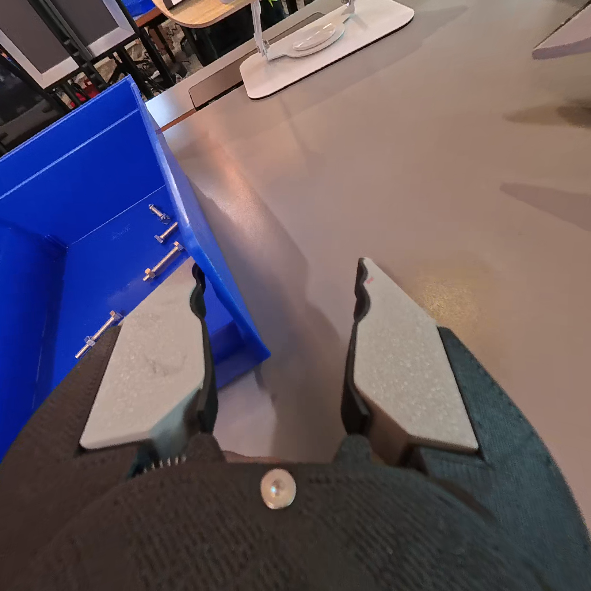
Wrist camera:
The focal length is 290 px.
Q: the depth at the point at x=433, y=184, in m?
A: approximately 0.213 metres
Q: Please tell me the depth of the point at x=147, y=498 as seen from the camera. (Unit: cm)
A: approximately 4.9 centimetres
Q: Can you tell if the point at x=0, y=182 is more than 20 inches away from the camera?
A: no
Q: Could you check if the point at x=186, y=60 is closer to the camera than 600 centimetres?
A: yes
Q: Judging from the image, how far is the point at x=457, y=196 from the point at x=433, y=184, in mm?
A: approximately 20 millimetres
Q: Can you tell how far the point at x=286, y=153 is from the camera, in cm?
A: approximately 29.4 centimetres
